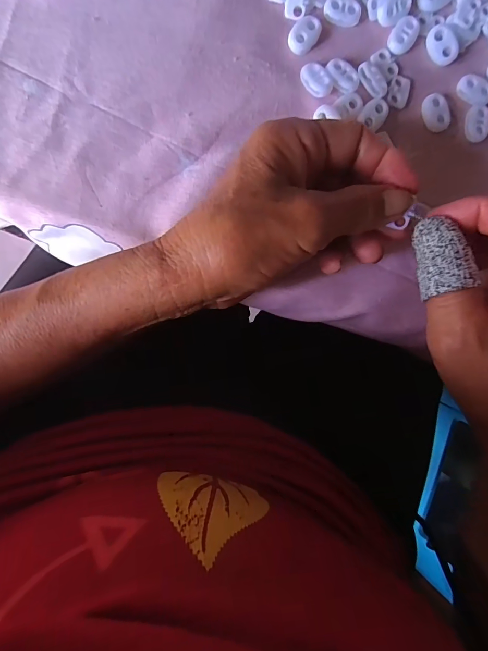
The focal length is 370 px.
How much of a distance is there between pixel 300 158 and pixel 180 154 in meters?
0.083

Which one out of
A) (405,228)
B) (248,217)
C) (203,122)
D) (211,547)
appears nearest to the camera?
(211,547)

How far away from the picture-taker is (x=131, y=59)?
213 mm

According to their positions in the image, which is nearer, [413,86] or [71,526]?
[71,526]

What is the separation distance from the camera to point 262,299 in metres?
0.238

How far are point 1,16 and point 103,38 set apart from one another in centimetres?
5.6

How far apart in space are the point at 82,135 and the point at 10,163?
0.044m

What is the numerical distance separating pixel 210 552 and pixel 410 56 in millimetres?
289

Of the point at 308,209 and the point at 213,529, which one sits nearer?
the point at 213,529

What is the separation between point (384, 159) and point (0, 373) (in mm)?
218

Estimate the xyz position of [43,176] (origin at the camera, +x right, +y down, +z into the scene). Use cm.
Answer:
(-11.6, -8.6, 21.4)

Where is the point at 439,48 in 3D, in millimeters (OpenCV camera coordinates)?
(120, -170, 226)

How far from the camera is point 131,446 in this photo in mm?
201

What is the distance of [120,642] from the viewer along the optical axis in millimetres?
102

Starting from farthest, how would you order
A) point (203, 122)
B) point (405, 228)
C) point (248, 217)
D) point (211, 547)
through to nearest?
1. point (203, 122)
2. point (405, 228)
3. point (248, 217)
4. point (211, 547)

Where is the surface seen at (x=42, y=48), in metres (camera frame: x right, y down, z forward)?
(-0.114, -0.157, 0.210)

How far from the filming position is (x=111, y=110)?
0.214m

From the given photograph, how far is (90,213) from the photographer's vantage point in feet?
0.715

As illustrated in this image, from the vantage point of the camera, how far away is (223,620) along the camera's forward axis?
0.113 metres

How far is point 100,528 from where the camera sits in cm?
13.1

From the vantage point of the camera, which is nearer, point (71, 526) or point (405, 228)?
point (71, 526)

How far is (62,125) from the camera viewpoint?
0.213 metres

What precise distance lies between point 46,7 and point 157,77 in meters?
0.071
